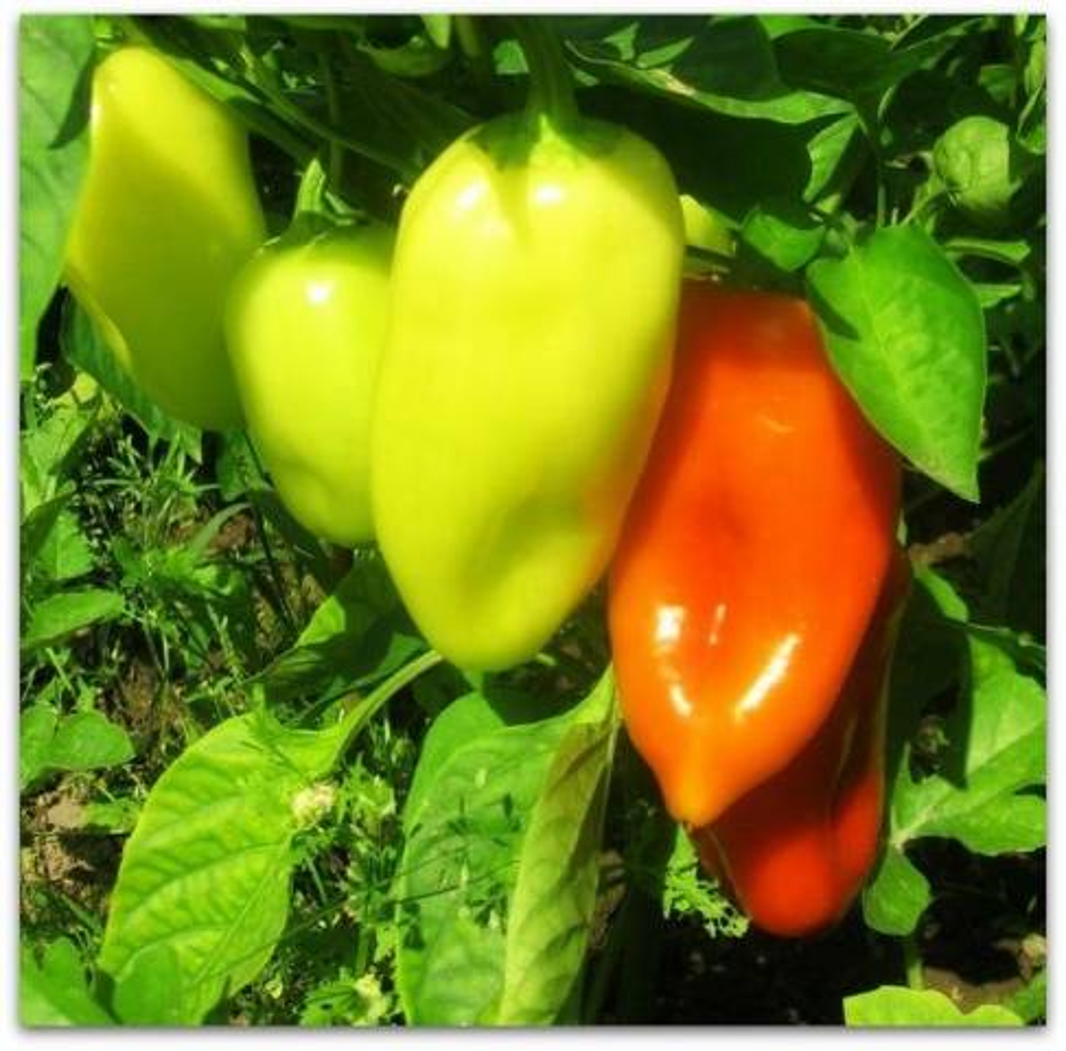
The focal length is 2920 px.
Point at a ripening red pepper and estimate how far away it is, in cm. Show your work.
Location: (749, 550)
Edge pixels: (710, 822), (780, 296)
Size in pixels = √((780 − 710)² + (822 − 296)²) = 531 px
Actual size ≈ 12.4 cm
Depth = focal length × actual size / size in pixels = 2920 × 12.4 / 531 = 68.2 cm
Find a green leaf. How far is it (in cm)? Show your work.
Location: (49, 156)
Edge pixels: (27, 375), (62, 16)
Size in pixels = √((62 − 27)² + (375 − 16)²) = 361 px
Actual size ≈ 7.4 cm
Depth = focal length × actual size / size in pixels = 2920 × 7.4 / 361 = 59.9 cm
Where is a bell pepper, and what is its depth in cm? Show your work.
Location: (522, 371)
Edge pixels: (469, 664), (535, 20)
Size in pixels = √((535 − 469)² + (664 − 20)²) = 647 px
Actual size ≈ 13.9 cm
Depth = focal length × actual size / size in pixels = 2920 × 13.9 / 647 = 62.7 cm
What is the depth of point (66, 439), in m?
0.872
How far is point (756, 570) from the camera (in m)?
0.689
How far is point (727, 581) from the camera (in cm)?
69.1
